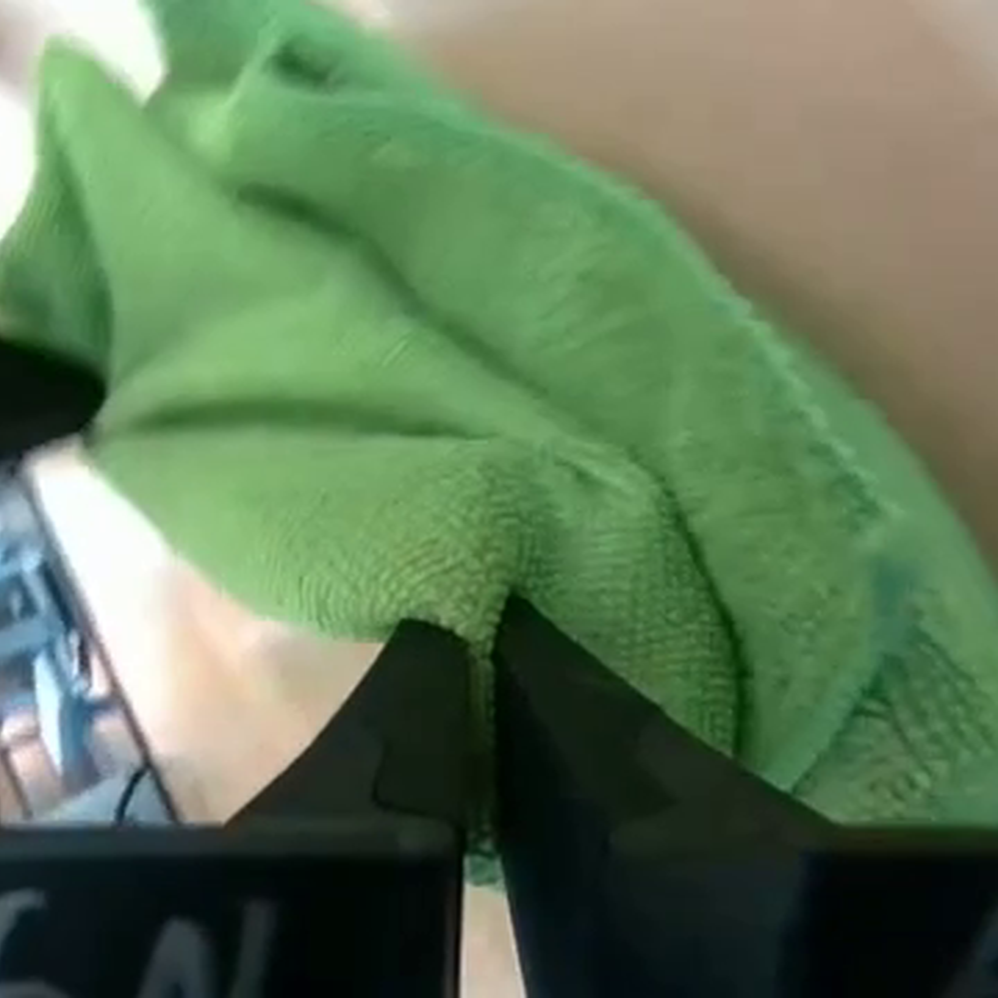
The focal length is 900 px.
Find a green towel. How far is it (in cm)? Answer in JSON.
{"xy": [464, 403], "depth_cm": 10.8}
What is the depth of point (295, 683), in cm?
26.5
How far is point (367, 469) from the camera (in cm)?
10.8
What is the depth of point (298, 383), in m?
0.124
